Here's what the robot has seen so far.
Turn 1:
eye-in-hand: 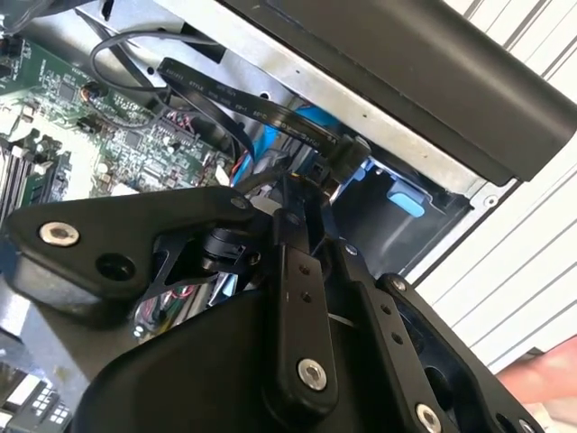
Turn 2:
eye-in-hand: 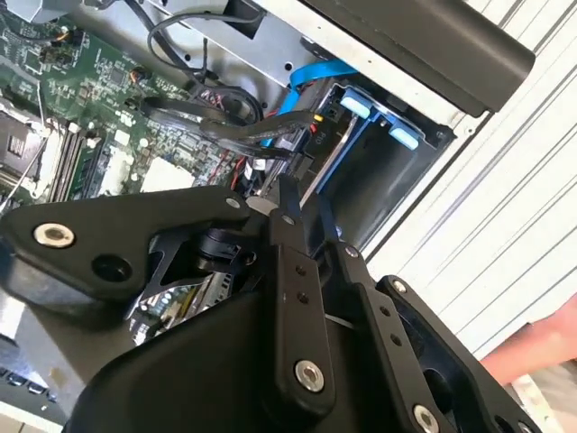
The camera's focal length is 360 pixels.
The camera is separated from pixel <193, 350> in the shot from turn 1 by 6.8 cm.
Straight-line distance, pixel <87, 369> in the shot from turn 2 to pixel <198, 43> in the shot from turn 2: 32.0 cm.
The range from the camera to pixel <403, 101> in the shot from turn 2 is 18.3 cm.
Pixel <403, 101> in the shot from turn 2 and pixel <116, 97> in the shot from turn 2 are 27.9 cm apart.
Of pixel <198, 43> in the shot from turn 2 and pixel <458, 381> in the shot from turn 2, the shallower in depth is pixel <458, 381> in the shot from turn 2.
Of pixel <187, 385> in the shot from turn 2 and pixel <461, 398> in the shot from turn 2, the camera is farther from pixel <461, 398> in the shot from turn 2.
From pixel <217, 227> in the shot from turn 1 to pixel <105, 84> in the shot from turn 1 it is 24.1 cm.
